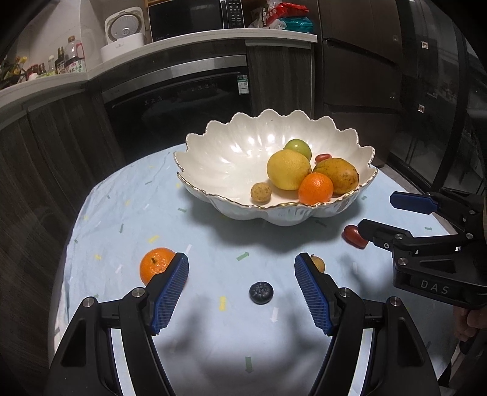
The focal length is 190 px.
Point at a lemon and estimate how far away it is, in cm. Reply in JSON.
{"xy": [288, 167], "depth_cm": 21.8}
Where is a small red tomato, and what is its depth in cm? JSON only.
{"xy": [350, 234], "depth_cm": 18.2}
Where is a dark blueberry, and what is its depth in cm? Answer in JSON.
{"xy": [261, 292], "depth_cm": 15.3}
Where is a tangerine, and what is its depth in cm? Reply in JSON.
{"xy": [317, 186], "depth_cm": 19.4}
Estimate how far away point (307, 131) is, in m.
0.327
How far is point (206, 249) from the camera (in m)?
0.205
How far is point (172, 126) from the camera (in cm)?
67.3
